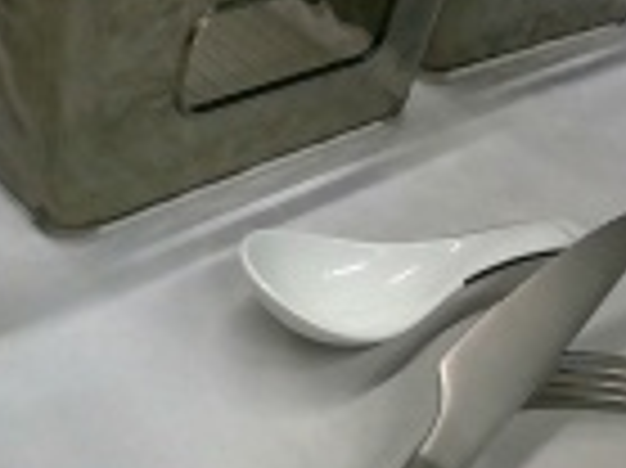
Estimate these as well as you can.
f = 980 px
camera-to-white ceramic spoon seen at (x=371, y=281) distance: 0.26m
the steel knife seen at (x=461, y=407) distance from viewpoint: 0.22m
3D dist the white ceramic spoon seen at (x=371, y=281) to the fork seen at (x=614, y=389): 0.07m
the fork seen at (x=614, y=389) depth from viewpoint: 0.27m
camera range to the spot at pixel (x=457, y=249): 0.28m
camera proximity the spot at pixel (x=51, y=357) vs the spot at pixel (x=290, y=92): The spot at pixel (x=51, y=357)
